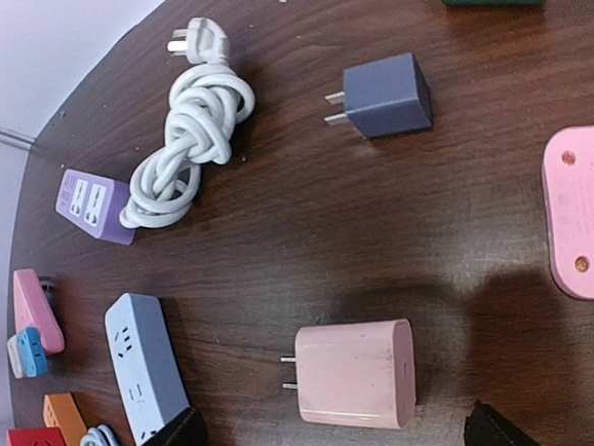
> Which direction, right or left, do you sweep the white power strip at (154, 396) to get it farther from the gripper, as the camera sees it?
left
> Moving your eyes upward from the bottom of the picture, which do you hit first: the white power strip at (154, 396) or the purple power strip at (92, 200)?
the white power strip
> Would shoving the purple power strip at (92, 200) leftward bring it closer to the middle of the picture?
no
> With sorted(objs, key=lambda o: o.x), would the purple power strip at (92, 200) appear before or after a detection at the image's centre column?
before
